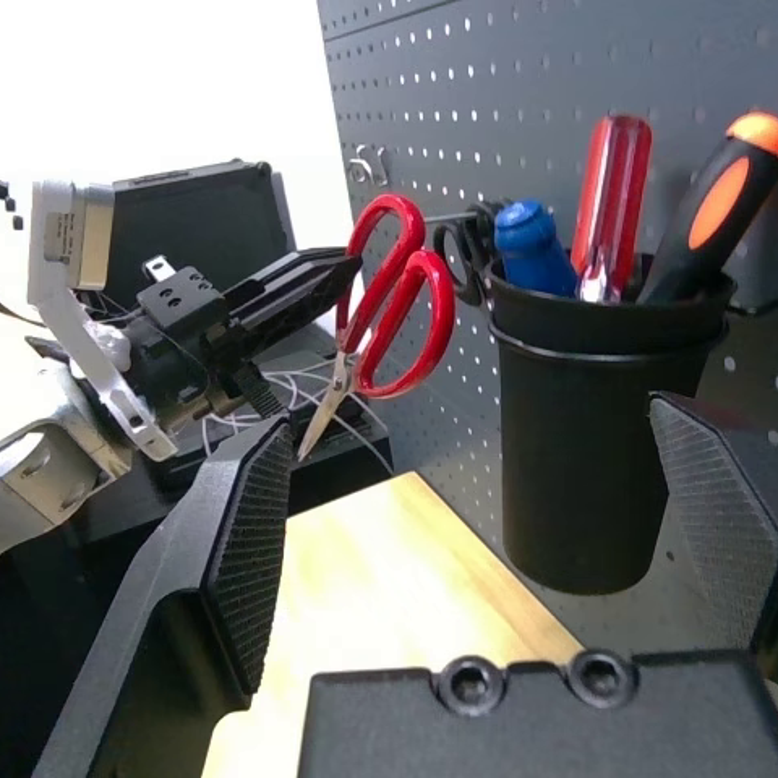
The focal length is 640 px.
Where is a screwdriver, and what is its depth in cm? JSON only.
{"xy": [725, 198], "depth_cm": 19.7}
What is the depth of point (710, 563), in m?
0.101
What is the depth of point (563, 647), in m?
0.436
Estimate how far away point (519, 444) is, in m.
0.214
